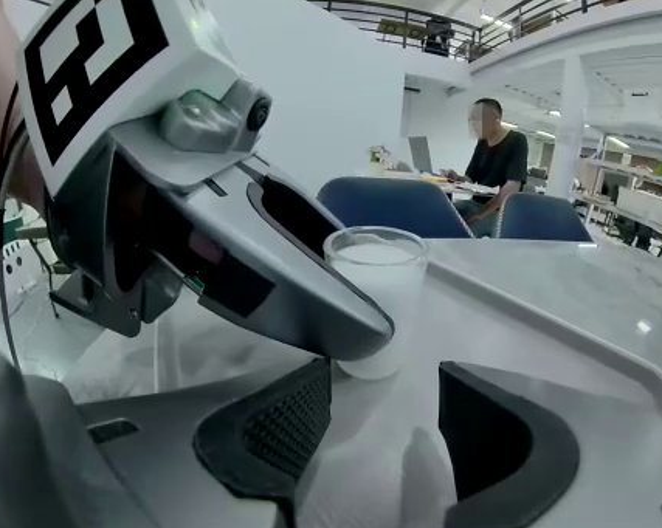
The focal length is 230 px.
1. what is distance of the cup at (383, 291) to the camera
I need it in m. Format: JSON
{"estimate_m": 0.13}
2. What distance is point (482, 41) from the camera at (m)? Format: JSON
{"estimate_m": 2.70}
3. what depth is point (313, 284) at
I need it in m. Format: JSON
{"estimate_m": 0.11}
4. the depth at point (388, 93) (m)? Format: JSON
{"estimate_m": 2.32}
5. Work out how far point (482, 41) is from the cup at (383, 291). I need it in m. Format: JSON
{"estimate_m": 5.68}
6. Say the depth of point (335, 164). I need it in m. Format: JSON
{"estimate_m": 2.69}
7. What's nearer the camera in this picture, point (513, 262) or point (341, 395)? Format: JSON
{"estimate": "point (341, 395)"}
8. Say the depth of point (317, 120). I need it in m. Format: JSON
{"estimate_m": 2.39}
